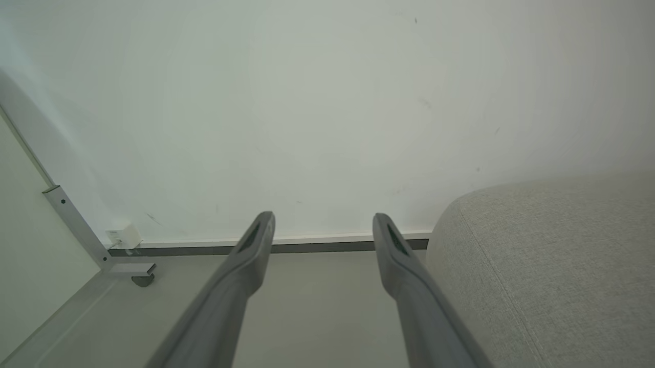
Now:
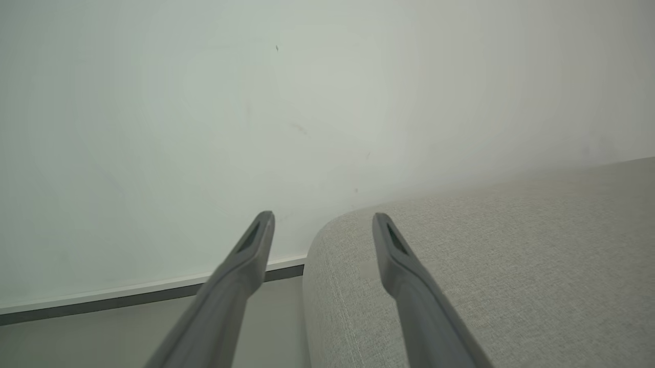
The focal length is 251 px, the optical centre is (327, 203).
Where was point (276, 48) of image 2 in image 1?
[414, 21]
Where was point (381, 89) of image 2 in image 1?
[525, 57]
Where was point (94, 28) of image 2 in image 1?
[258, 18]
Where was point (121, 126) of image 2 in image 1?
[271, 104]
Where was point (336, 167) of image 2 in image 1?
[460, 143]
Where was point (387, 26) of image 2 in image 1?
out of view
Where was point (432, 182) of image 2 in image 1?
[572, 164]
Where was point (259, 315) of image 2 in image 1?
[366, 277]
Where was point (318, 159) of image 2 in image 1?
[441, 133]
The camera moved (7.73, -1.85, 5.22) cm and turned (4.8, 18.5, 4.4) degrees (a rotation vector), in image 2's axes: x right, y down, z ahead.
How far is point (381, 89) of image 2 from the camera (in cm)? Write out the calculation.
In image 1: (525, 57)
Lens distortion: too large to triangulate
Estimated depth ≈ 55.2 cm
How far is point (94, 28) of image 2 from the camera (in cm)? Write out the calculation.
In image 1: (258, 18)
Lens distortion: too large to triangulate
Estimated depth ≈ 41.3 cm
